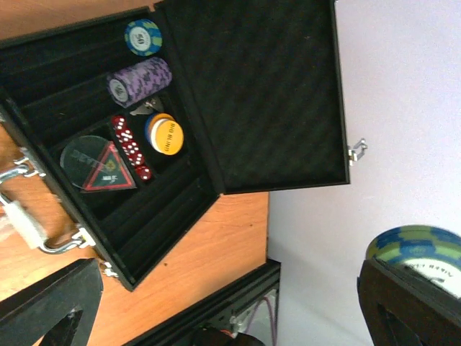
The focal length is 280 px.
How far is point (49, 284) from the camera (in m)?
0.072
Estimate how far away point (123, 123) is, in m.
0.338
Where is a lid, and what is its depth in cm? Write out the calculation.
Pixel: (259, 94)
Edges: (194, 97), (341, 84)
Apparent span = √((341 - 194)² + (97 - 84)²) = 148 px
True span ≈ 19.7 cm
Depth = focal length × true span / apparent span = 280 × 19.7 / 148 = 37.3 cm
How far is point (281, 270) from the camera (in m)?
0.756
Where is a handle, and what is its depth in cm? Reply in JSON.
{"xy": [29, 224], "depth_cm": 27.6}
